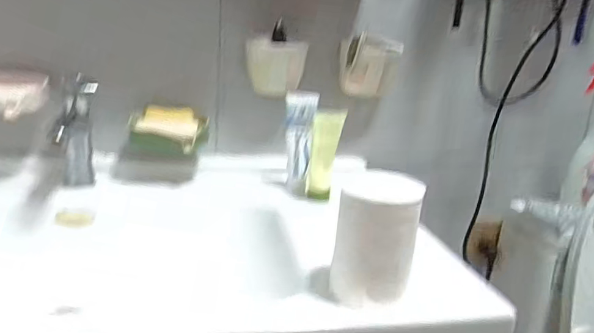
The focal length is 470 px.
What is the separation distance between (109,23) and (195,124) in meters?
0.272

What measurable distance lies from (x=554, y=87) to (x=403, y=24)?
0.369m

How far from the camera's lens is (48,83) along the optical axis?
757 mm

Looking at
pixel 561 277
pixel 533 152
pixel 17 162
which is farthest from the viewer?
pixel 533 152

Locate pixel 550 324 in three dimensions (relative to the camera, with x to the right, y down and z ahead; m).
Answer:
(0.498, 0.310, 0.919)

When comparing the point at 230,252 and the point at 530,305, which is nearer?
the point at 230,252

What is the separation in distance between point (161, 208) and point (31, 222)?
0.195m

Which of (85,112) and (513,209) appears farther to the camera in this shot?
(513,209)

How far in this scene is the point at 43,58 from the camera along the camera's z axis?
842 millimetres

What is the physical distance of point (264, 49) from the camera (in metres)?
0.790

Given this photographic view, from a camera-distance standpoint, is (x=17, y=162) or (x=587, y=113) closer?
(x=17, y=162)

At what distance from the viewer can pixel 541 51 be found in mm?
847

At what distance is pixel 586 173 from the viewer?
0.931 meters

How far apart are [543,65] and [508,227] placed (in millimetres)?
364

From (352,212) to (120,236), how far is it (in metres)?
0.425

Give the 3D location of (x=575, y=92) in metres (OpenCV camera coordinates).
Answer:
(0.566, -0.151, 0.953)

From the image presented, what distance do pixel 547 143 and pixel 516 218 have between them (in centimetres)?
17.2

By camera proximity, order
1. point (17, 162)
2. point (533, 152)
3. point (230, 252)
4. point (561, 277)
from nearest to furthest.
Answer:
point (230, 252)
point (17, 162)
point (561, 277)
point (533, 152)

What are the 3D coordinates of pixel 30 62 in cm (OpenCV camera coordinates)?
(-46.5, -18.2, 81.9)

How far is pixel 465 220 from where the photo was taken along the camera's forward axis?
969mm

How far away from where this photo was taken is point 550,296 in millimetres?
925

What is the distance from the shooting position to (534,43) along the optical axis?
2.777 feet

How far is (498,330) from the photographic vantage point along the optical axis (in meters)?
0.482
